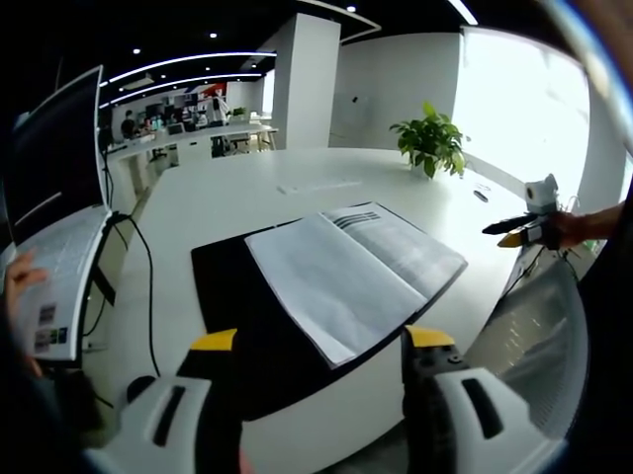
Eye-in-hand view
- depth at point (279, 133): 279 centimeters
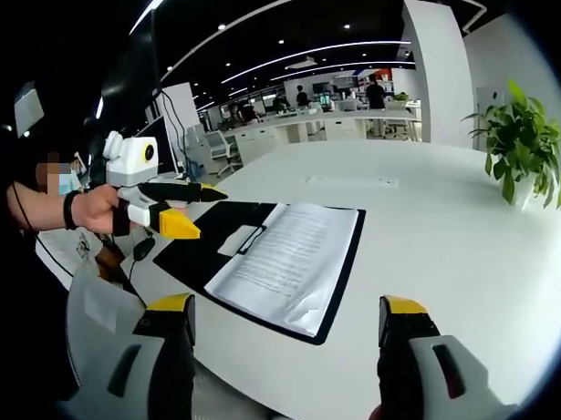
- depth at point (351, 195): 49 centimeters
